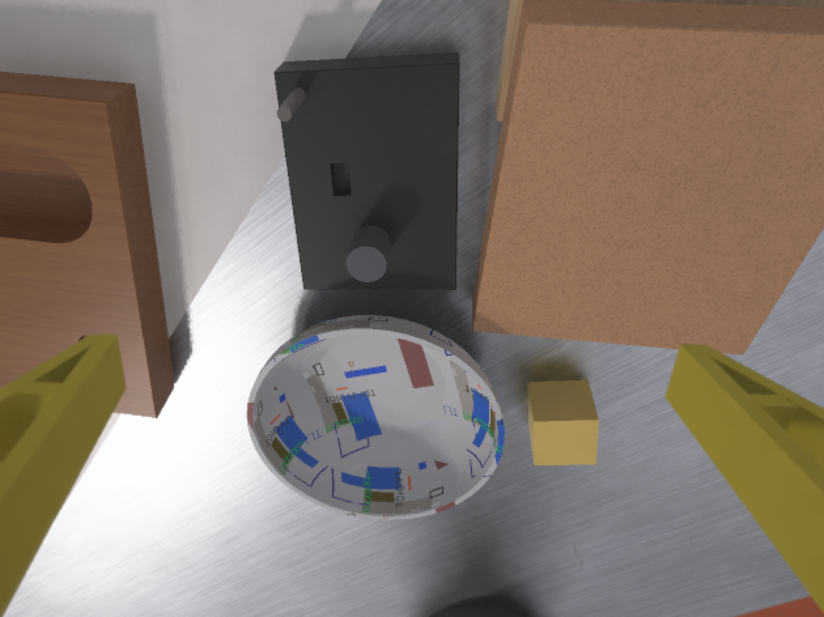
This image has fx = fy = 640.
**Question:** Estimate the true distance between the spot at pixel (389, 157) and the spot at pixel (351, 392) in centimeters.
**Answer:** 12

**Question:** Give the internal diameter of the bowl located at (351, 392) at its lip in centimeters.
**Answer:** 11

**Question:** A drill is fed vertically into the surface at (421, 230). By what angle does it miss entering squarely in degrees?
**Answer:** 0

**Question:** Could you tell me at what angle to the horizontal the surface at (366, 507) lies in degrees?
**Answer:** 83

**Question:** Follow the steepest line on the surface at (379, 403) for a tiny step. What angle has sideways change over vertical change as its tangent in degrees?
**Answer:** 90

